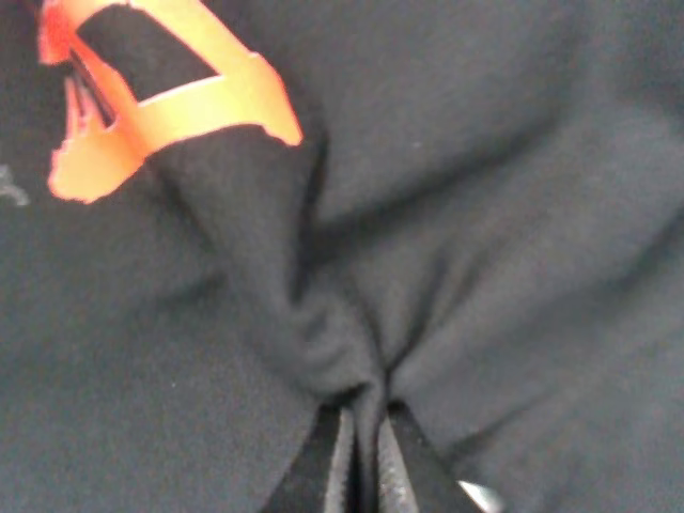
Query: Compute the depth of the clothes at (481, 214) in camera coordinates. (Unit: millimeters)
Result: 135 millimeters
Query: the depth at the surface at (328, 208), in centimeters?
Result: 13.2 centimeters
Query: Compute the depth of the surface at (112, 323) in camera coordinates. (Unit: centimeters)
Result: 13.6 centimeters
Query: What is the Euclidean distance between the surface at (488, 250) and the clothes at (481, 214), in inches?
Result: 0.3 inches
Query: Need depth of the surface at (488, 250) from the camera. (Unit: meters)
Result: 0.135 meters
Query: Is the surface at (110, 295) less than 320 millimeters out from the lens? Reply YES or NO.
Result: YES
